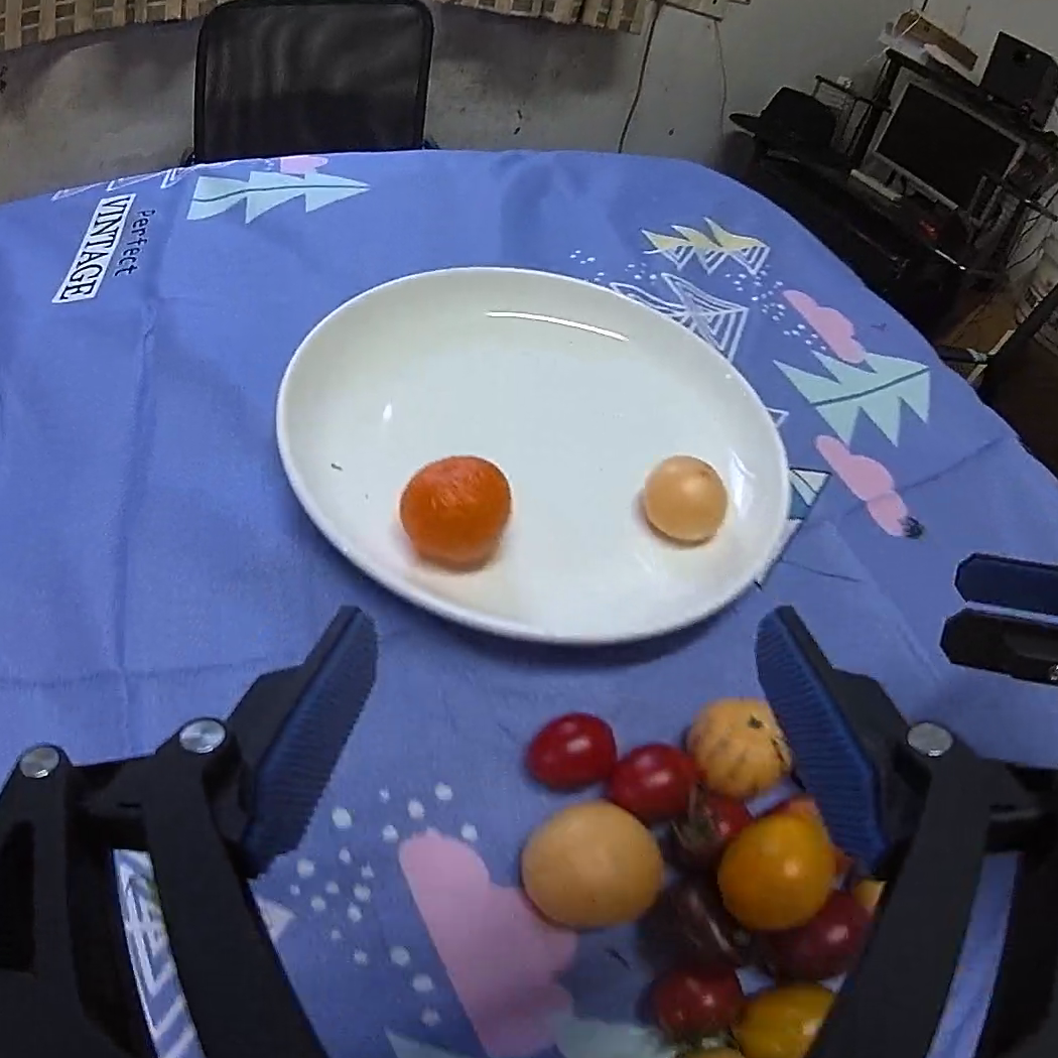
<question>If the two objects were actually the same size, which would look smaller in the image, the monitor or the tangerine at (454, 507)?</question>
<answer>the monitor</answer>
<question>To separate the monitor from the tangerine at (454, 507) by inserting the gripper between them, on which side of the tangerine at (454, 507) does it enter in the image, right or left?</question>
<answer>right</answer>
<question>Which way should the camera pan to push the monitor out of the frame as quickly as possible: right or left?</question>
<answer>left</answer>
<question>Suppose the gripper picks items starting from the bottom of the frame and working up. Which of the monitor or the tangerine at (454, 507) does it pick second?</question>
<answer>the monitor</answer>
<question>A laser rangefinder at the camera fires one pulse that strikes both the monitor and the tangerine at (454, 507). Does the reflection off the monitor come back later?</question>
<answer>yes</answer>
